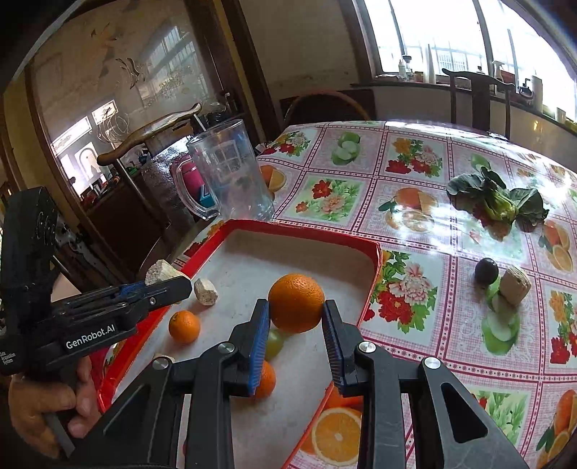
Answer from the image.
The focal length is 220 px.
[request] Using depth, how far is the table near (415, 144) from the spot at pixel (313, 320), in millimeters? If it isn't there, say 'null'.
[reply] 356 millimeters
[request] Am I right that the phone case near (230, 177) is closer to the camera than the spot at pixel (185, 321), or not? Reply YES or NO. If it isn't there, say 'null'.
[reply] null
